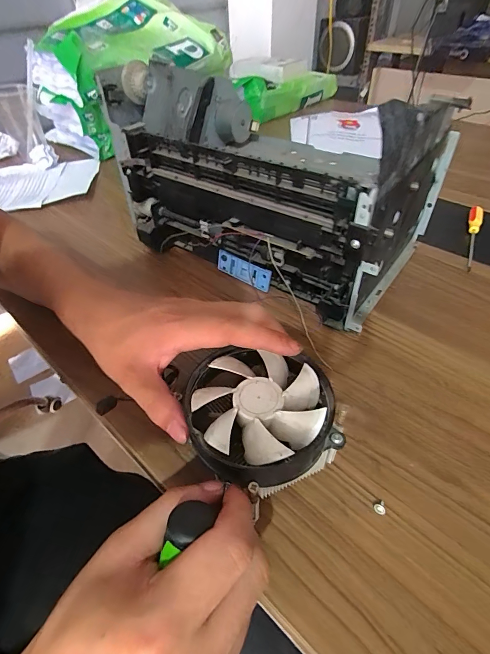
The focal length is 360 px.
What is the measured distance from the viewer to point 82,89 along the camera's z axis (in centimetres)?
57.8

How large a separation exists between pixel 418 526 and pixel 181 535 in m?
0.161

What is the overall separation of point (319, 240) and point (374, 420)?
0.505ft

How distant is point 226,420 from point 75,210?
47.3cm

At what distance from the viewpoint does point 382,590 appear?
0.683 feet

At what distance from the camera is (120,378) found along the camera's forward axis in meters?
0.247

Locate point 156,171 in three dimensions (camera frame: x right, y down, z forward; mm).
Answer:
(-95, -165, 381)

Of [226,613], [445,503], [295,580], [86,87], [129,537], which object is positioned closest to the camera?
[226,613]

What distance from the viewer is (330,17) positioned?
1642mm

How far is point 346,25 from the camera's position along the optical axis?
1.648 metres

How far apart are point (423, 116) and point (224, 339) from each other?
0.714 feet

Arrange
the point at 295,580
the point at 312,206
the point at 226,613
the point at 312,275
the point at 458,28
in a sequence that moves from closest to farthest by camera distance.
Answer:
the point at 226,613
the point at 295,580
the point at 312,206
the point at 312,275
the point at 458,28

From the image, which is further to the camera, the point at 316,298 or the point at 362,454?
the point at 316,298

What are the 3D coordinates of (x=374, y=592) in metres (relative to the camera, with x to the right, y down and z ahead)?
(0.075, 0.154, 0.208)

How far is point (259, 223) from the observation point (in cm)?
33.4

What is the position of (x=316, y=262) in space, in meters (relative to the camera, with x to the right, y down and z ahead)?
(0.067, -0.061, 0.335)

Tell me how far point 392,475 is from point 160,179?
1.144 ft

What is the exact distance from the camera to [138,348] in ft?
0.782

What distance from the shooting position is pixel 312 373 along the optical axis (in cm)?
23.9

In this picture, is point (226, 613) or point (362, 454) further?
point (362, 454)

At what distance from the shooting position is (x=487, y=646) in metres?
0.189

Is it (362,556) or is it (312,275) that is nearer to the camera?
(362,556)

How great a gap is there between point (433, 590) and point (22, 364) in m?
1.381
